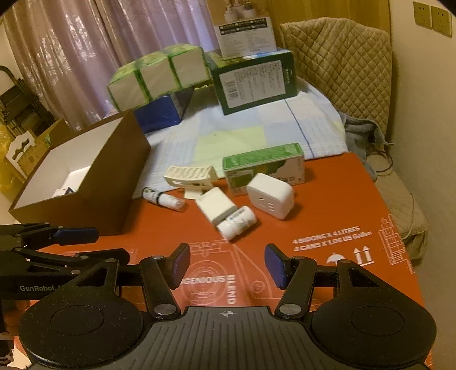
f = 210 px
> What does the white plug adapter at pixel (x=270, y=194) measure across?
I'd put it at 66 mm.
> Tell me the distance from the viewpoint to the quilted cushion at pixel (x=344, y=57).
The quilted cushion at pixel (x=344, y=57) sits about 507 mm away.
